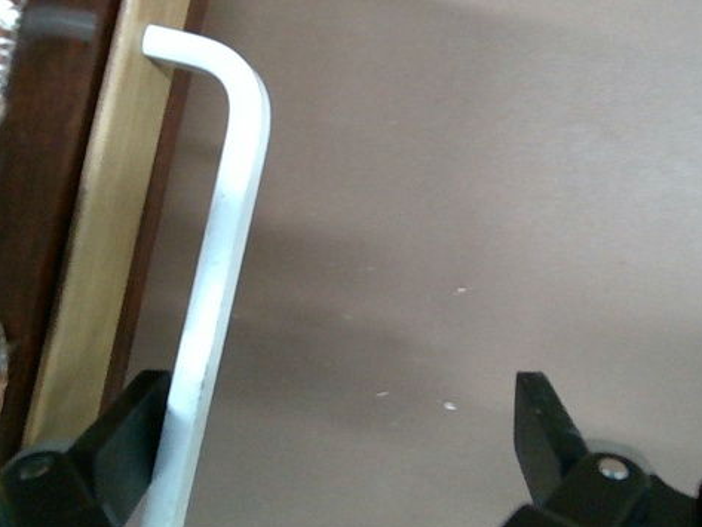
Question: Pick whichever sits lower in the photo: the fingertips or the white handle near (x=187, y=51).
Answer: the fingertips

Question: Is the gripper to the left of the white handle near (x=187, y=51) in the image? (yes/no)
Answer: no

